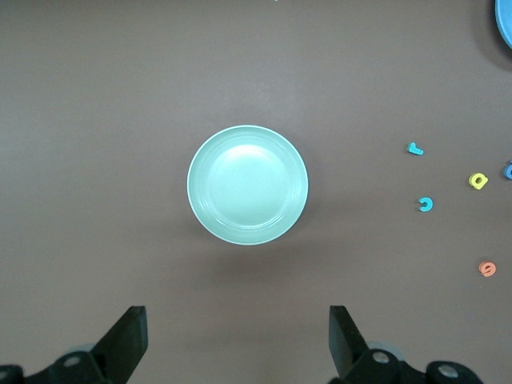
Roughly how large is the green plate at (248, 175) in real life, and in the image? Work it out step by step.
Real size ≈ 19.5 cm
Edges: (187, 184), (307, 184)
Apparent size = 307 - 187 = 120 px
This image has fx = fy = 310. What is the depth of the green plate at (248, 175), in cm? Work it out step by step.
Depth = focal length * real size / apparent size = 310 * 19.5 / 120 = 50.4 cm
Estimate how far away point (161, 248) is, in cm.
54.3
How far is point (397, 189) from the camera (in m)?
0.53
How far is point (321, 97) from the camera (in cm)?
51.0
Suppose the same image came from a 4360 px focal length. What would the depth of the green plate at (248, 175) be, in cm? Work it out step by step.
Depth = focal length * real size / apparent size = 4360 * 19.5 / 120 = 708.5 cm
